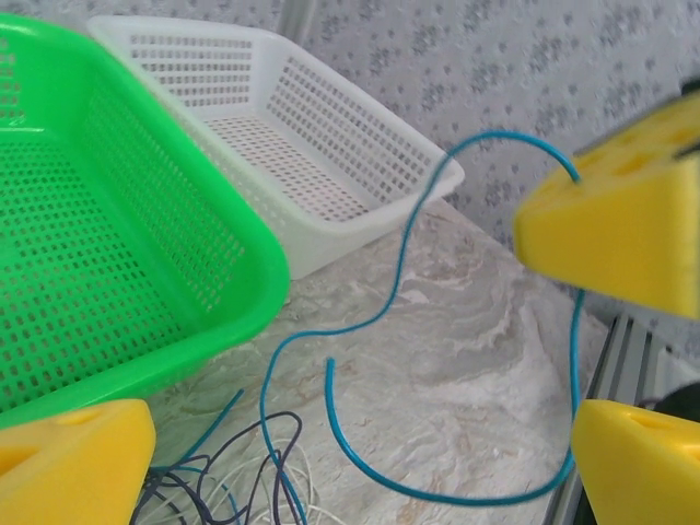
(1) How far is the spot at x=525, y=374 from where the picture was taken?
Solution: around 17.4 in
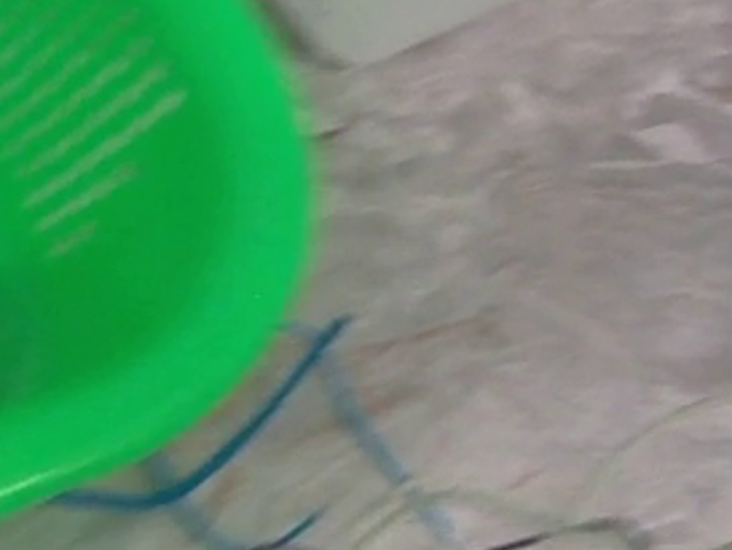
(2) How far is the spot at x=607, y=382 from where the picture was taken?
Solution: around 13.1 in
